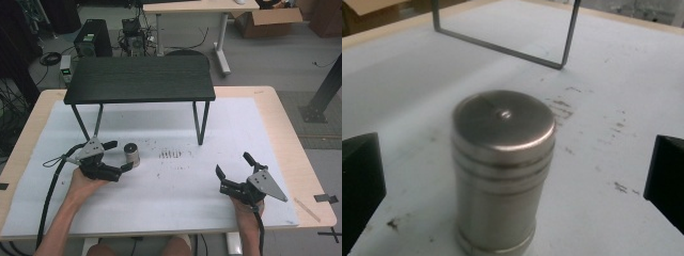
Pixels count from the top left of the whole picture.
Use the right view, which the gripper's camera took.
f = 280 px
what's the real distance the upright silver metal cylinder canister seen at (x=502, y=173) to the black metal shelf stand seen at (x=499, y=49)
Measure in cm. 28.4 centimeters
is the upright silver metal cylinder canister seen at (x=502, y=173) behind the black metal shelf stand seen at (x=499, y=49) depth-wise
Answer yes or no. No
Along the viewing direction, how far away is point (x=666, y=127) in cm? 25.4 centimeters
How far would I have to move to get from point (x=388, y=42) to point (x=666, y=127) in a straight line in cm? 32.7 centimeters
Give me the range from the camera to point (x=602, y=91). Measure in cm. 29.5 centimeters
